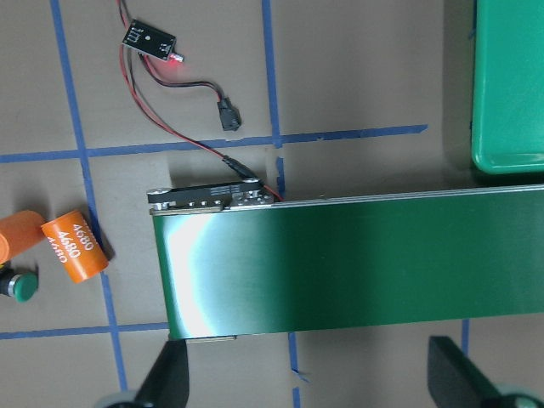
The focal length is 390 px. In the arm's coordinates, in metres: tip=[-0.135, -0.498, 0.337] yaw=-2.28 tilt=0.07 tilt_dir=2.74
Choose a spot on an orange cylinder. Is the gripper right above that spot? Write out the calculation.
Orange cylinder: at (69, 234)
Going straight down, the gripper lands at: (281, 213)
Error right in the image: about -0.249 m
Error up in the image: about -0.024 m
Image right, in the arm's axes = (cos(yaw), sin(yaw)) = (cos(-2.28), sin(-2.28)) = (-0.651, -0.759)
Image up, in the arm's axes = (-sin(yaw), cos(yaw)) = (0.759, -0.651)
Move = error right * image right + error up * image up = -0.249 * (-0.651, -0.759) + (-0.024) * (0.759, -0.651) = (0.144, 0.205) m
Goal = tip + move = (-0.135, -0.498) + (0.144, 0.205) = (0.009, -0.293) m
Distance to move = sqrt(0.144^2 + 0.205^2) = 0.251 m
Lined up (within 0.02 m)? 0.251 >= 0.02, so no
